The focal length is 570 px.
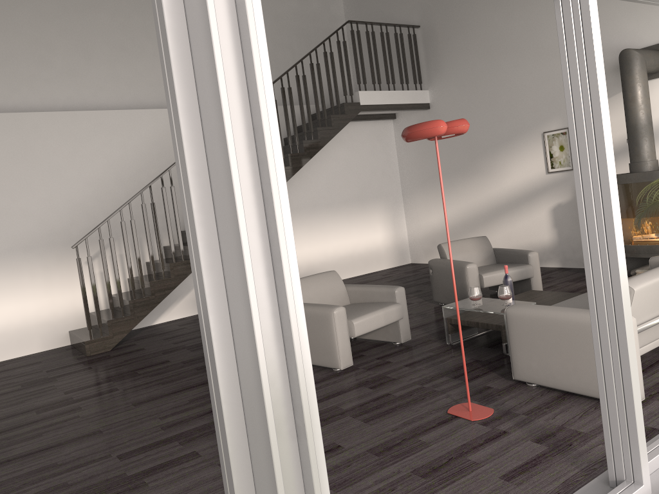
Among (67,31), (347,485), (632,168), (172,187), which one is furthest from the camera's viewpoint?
(67,31)

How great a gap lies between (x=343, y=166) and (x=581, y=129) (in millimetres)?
7576

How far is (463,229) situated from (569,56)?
7.27 meters

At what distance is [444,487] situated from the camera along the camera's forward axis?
270cm

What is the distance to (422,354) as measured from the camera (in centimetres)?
486

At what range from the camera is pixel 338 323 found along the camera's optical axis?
182 inches

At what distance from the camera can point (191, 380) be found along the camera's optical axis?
5020mm

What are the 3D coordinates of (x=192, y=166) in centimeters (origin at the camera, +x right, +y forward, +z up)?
(-34, 140, 14)

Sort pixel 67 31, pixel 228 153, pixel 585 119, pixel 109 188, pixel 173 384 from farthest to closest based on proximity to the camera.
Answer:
pixel 67 31 > pixel 109 188 > pixel 173 384 > pixel 585 119 > pixel 228 153

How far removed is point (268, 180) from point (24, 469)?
3261 millimetres

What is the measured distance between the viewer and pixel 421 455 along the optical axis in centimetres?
305

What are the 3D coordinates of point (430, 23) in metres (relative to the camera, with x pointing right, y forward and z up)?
(1.67, 9.45, 3.34)

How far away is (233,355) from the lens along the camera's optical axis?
1440 mm

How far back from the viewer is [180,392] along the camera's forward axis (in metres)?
4.71

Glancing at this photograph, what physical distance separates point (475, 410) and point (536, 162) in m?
5.48

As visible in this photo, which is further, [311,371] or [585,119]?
[585,119]

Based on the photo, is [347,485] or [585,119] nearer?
[585,119]

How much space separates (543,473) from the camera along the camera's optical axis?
2.71 m

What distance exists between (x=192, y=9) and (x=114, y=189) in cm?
686

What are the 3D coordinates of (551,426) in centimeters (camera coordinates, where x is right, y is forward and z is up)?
(124, 319, -112)

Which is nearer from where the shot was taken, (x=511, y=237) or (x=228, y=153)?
(x=228, y=153)

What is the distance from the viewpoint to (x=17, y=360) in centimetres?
683

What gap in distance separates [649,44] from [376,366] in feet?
16.8
